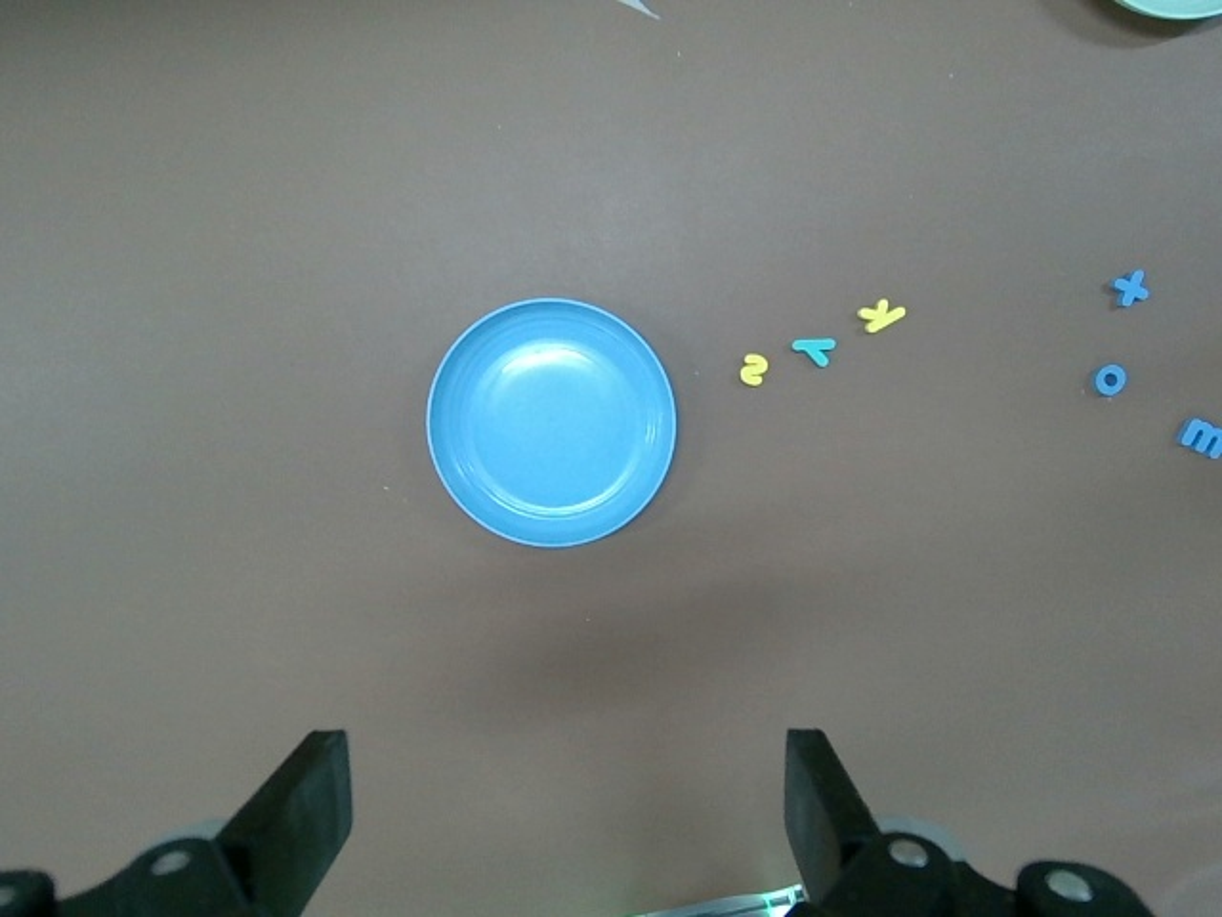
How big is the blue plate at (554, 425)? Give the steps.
Physical size ≈ 19.8 cm
Edge pixels: (551, 298), (551, 547)
Size in the image = 547 - 298 = 249 px
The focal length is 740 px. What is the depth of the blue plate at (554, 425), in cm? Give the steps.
Distance = focal length · physical size / size in the image = 740 · 19.8 / 249 = 58.8 cm
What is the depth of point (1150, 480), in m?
0.62
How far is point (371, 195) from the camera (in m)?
0.58
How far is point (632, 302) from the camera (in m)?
0.60
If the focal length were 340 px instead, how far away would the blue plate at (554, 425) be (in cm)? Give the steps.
Distance = focal length · physical size / size in the image = 340 · 19.8 / 249 = 27.0 cm
